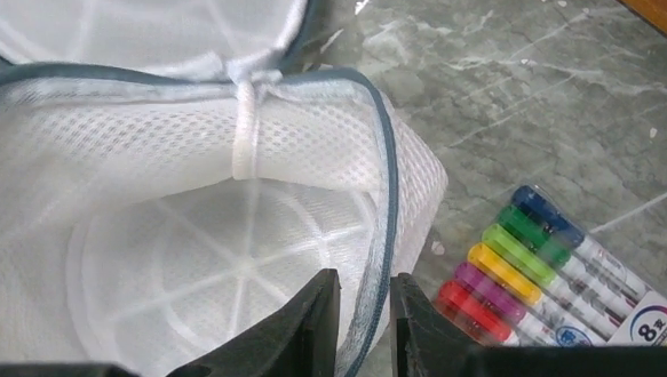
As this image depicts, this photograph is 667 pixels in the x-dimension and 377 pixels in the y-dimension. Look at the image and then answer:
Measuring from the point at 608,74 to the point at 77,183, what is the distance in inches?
10.01

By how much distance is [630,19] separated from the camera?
25.6 centimetres

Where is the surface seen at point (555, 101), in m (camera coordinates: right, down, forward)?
(0.119, -0.047, 0.258)

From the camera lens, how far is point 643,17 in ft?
0.836

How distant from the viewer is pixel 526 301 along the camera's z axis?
0.244 meters

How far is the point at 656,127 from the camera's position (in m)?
0.251

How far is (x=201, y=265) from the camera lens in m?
0.262

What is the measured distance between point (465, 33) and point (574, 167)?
9.3cm

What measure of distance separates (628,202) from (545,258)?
5.7 centimetres

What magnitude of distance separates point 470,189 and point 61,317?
20.5 centimetres

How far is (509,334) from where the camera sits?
0.244 m

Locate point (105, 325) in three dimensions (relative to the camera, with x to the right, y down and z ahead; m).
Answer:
(-0.109, 0.066, 0.245)

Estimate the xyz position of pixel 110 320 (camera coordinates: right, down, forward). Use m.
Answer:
(-0.107, 0.064, 0.246)

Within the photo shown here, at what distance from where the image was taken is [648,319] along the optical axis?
0.770ft

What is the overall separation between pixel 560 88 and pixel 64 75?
0.225m

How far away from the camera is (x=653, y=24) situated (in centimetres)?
24.3

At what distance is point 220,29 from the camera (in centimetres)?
25.8

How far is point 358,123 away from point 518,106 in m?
0.125
